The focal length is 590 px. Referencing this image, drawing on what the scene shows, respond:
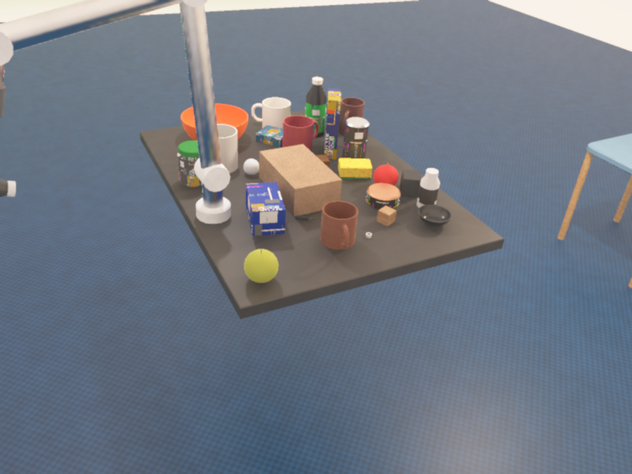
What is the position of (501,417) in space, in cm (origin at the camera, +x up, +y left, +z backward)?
(-55.4, -56.8, -182.1)

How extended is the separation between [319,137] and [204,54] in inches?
27.24

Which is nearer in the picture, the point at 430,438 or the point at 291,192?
the point at 291,192

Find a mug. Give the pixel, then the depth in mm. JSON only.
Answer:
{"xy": [299, 133], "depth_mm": 1670}

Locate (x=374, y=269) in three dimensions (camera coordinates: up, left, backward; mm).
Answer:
(-71, -127, -1278)

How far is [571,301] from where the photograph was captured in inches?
91.22

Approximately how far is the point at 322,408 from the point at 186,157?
0.865m

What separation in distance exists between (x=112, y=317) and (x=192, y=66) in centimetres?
119.1

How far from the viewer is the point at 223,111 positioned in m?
1.799

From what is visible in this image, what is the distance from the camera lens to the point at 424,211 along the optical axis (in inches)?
57.77

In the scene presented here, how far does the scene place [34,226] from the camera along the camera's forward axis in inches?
99.30

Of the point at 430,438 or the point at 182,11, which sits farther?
the point at 430,438

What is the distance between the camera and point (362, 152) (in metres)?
1.660

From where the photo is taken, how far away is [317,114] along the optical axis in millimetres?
1779

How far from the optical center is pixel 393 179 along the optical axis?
154.5 cm

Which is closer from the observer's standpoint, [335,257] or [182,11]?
[182,11]

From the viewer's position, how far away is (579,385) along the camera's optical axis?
1949 mm

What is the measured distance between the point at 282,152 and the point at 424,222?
0.414 m

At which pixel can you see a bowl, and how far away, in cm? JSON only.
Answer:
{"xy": [434, 215], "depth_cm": 147.0}
